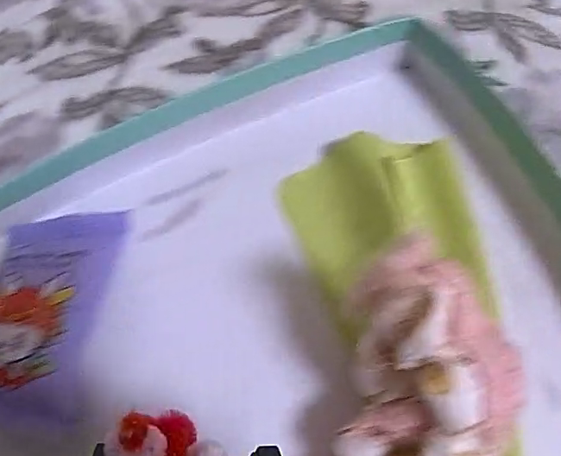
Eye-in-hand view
the spot at pixel (44, 322) distance to camera (millimetres)	174
the spot at pixel (338, 301) distance to camera (millimetres)	198
the spot at pixel (3, 27) distance to camera (millimetres)	323
the spot at pixel (558, 204) distance to camera (millimetres)	189
the spot at pixel (559, 137) distance to camera (millimetres)	232
the spot at pixel (360, 51) distance to camera (millimetres)	238
depth to the spot at pixel (290, 89) (millimetres)	240
range the spot at pixel (290, 89) to the spot at pixel (338, 301) (millimetres)	102
